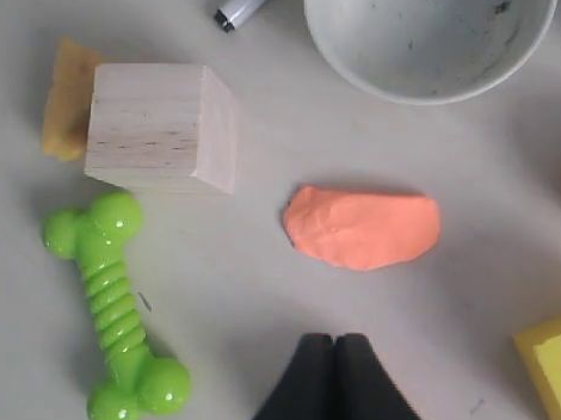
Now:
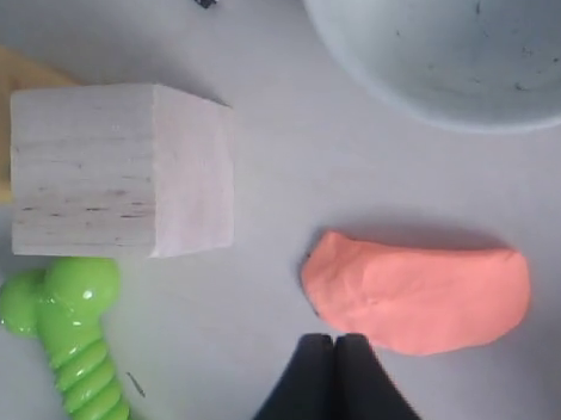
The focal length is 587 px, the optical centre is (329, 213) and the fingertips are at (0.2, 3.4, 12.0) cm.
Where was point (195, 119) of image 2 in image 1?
[221, 97]
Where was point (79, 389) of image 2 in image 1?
[104, 295]
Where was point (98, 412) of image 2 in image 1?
[117, 313]
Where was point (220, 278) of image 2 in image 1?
[221, 220]
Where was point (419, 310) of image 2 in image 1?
[366, 236]
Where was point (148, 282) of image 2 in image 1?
[163, 223]
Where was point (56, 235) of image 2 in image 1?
[120, 161]
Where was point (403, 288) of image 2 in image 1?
[356, 220]
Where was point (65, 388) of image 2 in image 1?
[92, 294]
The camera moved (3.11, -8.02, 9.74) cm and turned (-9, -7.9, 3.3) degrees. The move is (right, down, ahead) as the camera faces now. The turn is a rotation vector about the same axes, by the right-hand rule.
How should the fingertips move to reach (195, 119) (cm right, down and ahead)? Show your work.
Same point in image 1: (221, 97)
Lens distortion: small
Without the rotation = (221, 97) rotated by (9, 7.9, -3.3) degrees = (291, 4)
Disparity in y = 4 − 119 = -115 px
Pixels from centre = 4 − 213 = -209 px
Depth = (focal length × move down − pixels from centre × move ahead) / disparity = (587 × (-8.02) − (-209) × 9.74) / (-115) = (-4707.74 − (-2035.66)) / (-115) = -2672.08 / (-115) = 23.2 cm
Right of the camera = (x − centre x) × depth / focal length = (195 − 329) × 23.2 / 587 = -5.3 cm
Down from the camera = (y − centre y) × depth / focal length = (119 − 213) × 23.2 / 587 = -3.7 cm
From the fingertips = (right, down, depth) − fingertips = (-5.3, -3.7, 23.2) − (0.2, 3.4, 12.0) = (-5.5, -7.1, 11.2) cm
Would the fingertips close on that exact spot? no
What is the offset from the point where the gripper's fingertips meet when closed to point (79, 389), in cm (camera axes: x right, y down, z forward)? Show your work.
Same point in image 1: (104, 295)
Lens distortion: small
Without the rotation = (104, 295) rotated by (9, 7.9, -3.3) degrees = (197, 211)
Disparity in y = 211 − 389 = -178 px
Pixels from centre = 211 − 213 = -2 px
Depth = (focal length × move down − pixels from centre × move ahead) / disparity = (587 × (-8.02) − (-2) × 9.74) / (-178) = (-4707.74 − (-19.48)) / (-178) = -4688.26 / (-178) = 26.3 cm
Right of the camera = (x − centre x) × depth / focal length = (79 − 329) × 26.3 / 587 = -11.2 cm
Down from the camera = (y − centre y) × depth / focal length = (389 − 213) × 26.3 / 587 = 7.9 cm
From the fingertips = (right, down, depth) − fingertips = (-11.2, 7.9, 26.3) − (0.2, 3.4, 12.0) = (-11.4, 4.5, 14.3) cm
Would the fingertips close on that exact spot? no
